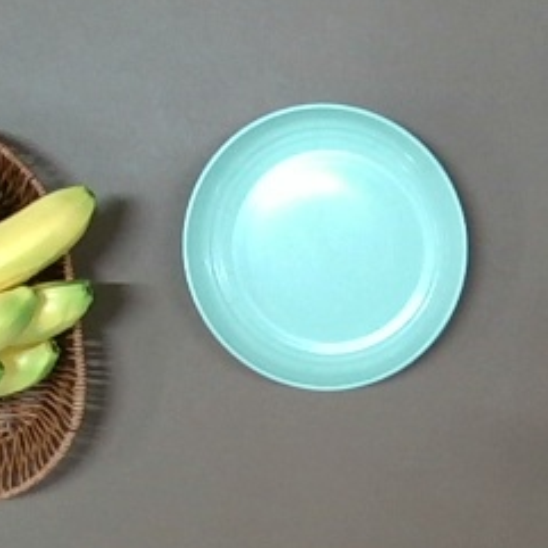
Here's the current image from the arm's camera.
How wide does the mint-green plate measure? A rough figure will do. About 8 inches
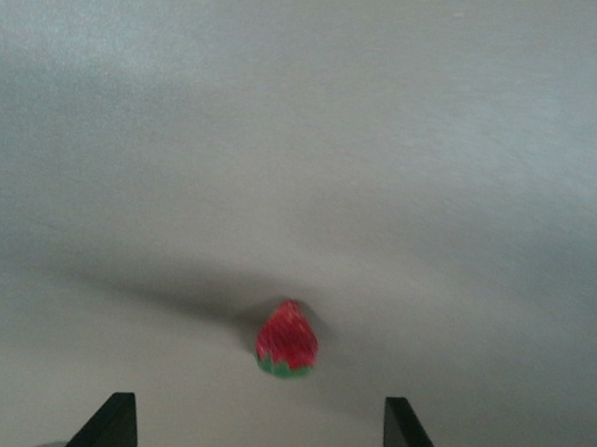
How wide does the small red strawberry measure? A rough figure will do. About 1 inch
